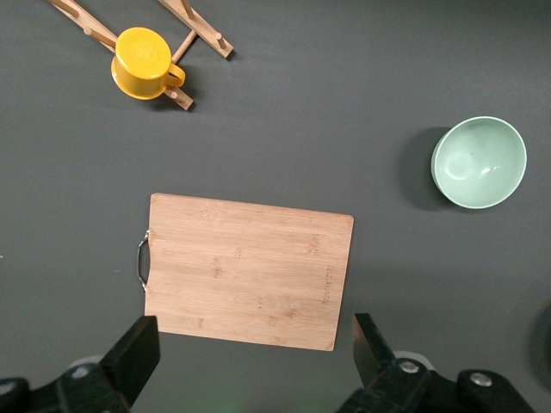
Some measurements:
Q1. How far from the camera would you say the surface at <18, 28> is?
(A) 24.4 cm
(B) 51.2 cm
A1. B

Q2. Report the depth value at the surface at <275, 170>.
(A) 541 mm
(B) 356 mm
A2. A

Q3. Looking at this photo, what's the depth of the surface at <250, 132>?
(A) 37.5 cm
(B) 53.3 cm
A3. B

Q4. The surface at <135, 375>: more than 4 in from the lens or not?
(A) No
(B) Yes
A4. B

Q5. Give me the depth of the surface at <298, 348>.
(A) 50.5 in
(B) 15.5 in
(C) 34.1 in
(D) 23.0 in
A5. D

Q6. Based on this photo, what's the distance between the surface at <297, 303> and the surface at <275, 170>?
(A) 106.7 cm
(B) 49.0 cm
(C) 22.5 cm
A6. C

